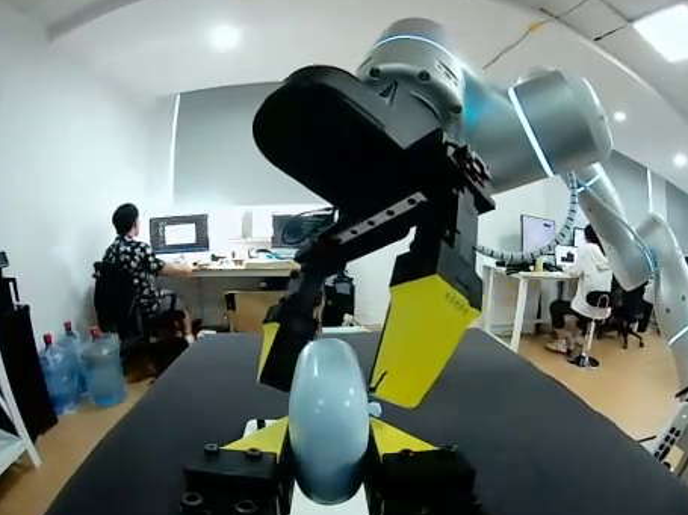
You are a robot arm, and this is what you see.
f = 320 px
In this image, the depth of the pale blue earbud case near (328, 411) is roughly 0.08 m.
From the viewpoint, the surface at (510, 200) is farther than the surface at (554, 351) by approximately 0.55 m.
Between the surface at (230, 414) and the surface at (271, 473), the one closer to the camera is the surface at (271, 473).
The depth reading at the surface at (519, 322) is 2.21 m.
